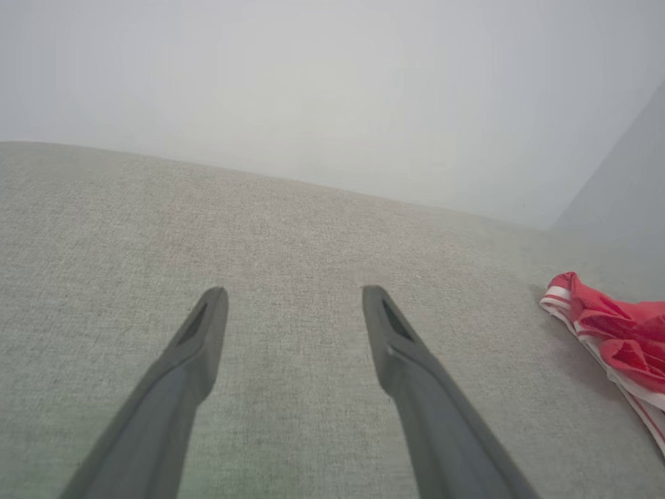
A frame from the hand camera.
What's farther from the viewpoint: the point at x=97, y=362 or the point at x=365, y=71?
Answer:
My answer is the point at x=365, y=71.
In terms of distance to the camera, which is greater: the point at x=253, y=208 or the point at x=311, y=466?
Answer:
The point at x=253, y=208 is further.
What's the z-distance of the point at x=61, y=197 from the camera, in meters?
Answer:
Around 0.241 metres.
